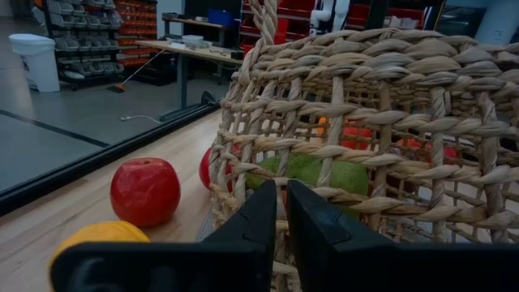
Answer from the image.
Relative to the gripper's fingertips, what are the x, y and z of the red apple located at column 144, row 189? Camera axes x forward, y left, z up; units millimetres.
[189, 143, -28]

